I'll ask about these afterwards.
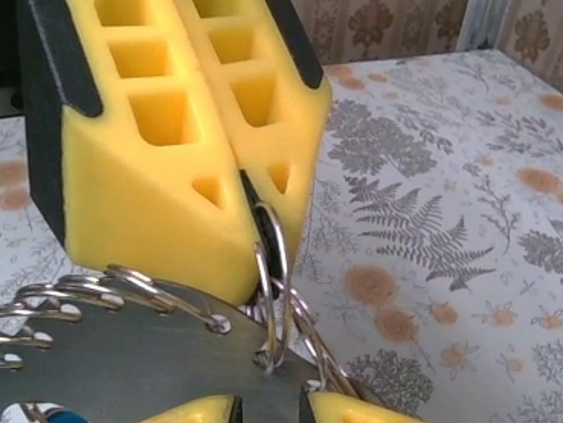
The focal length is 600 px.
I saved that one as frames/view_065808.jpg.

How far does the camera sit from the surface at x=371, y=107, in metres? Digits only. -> 0.668
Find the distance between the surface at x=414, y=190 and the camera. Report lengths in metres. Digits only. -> 0.553
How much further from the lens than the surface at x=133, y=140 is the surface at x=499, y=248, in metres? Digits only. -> 0.407
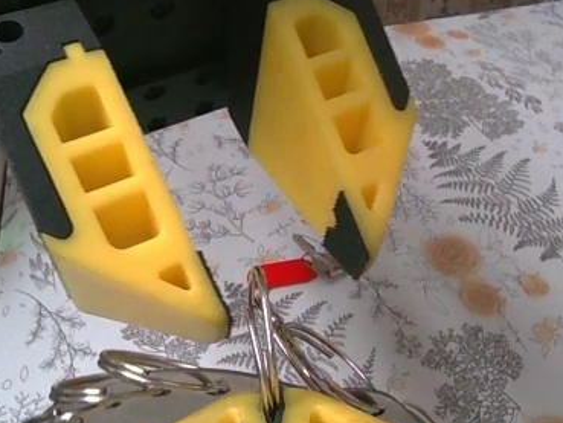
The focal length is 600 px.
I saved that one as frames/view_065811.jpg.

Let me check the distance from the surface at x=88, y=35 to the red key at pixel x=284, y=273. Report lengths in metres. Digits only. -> 0.307
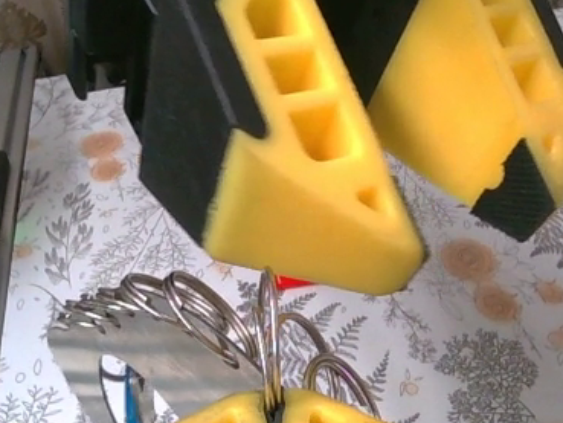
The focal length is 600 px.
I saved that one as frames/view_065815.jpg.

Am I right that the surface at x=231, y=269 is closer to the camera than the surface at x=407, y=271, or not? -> no
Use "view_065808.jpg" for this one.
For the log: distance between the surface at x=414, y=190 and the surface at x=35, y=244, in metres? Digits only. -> 0.330
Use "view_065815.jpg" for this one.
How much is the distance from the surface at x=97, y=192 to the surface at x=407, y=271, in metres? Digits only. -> 0.422
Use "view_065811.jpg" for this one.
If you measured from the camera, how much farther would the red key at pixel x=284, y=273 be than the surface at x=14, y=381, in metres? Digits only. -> 0.056
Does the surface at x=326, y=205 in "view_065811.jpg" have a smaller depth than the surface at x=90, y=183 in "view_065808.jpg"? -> no
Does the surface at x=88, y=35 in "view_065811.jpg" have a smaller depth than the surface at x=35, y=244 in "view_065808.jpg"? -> yes
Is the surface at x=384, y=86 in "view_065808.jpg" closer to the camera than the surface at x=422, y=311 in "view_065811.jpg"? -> no
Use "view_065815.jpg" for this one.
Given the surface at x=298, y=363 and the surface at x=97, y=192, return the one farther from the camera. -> surface at x=97, y=192
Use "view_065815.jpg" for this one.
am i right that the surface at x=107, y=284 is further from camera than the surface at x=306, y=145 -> yes
